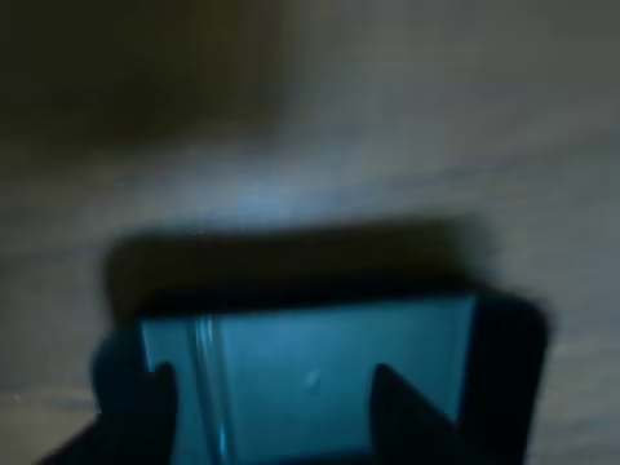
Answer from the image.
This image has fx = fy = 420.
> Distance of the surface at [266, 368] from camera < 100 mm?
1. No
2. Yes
1
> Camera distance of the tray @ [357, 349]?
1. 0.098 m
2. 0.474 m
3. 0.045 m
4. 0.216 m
4
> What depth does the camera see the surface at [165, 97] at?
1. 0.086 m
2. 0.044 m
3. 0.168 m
3
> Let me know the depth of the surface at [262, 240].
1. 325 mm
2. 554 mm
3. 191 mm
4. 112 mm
3
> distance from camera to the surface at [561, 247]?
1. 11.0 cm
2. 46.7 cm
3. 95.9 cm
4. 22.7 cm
4
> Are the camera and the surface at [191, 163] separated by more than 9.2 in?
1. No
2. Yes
1
